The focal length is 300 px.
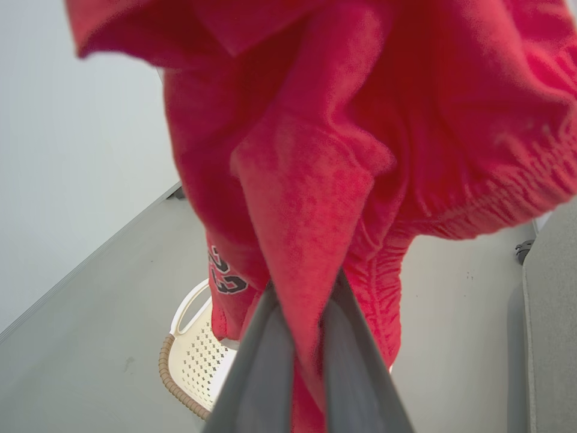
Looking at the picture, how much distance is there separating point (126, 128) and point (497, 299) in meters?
0.89

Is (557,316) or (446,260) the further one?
(446,260)

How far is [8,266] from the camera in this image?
1.824 ft

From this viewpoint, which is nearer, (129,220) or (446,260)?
(446,260)

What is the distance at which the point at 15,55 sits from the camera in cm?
49.7

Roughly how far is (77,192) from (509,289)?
2.996 feet

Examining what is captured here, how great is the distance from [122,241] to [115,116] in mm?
357

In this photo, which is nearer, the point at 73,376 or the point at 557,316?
the point at 557,316

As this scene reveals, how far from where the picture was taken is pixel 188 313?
466mm

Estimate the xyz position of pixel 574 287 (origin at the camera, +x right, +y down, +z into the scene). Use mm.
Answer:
(308, 76, 300)

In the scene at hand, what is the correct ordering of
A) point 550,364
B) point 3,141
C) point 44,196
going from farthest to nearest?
point 44,196 > point 3,141 > point 550,364

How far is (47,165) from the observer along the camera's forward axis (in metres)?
0.58

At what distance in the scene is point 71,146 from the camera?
610 millimetres

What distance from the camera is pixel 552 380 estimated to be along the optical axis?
0.965ft

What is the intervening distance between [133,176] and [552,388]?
860 millimetres

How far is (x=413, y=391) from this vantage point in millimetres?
453

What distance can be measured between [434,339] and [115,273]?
29.31 inches

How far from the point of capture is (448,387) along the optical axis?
0.45 m

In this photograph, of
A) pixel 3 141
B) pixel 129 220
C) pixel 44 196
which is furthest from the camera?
pixel 129 220

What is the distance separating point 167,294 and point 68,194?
0.30 m

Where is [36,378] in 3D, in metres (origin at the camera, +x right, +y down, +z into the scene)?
(-0.491, 0.316, 0.566)

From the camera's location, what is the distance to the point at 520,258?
0.60 metres

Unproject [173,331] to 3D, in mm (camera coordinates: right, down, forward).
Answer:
(-166, 165, 428)
